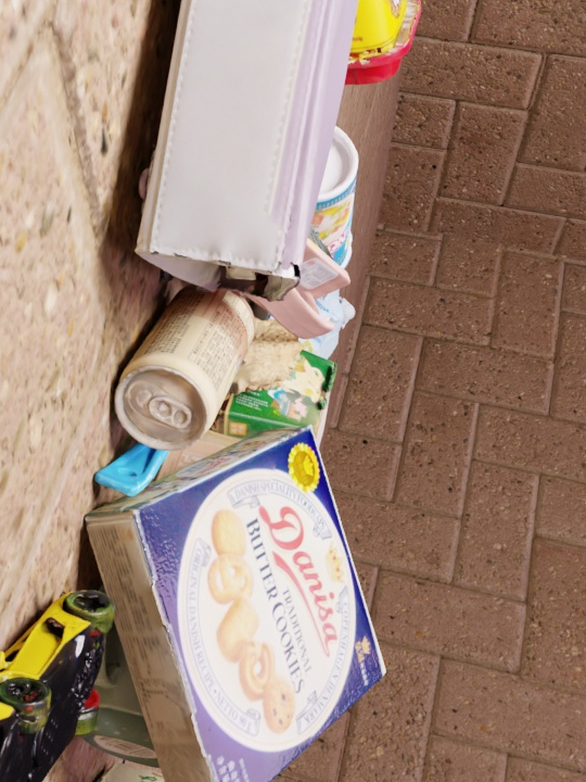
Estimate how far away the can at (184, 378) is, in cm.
59.4
